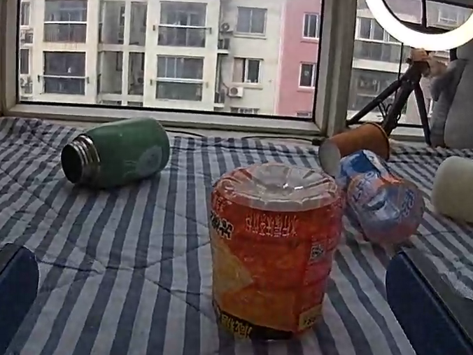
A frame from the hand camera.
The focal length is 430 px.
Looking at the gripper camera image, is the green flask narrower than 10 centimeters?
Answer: Yes
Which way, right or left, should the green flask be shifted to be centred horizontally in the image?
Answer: right
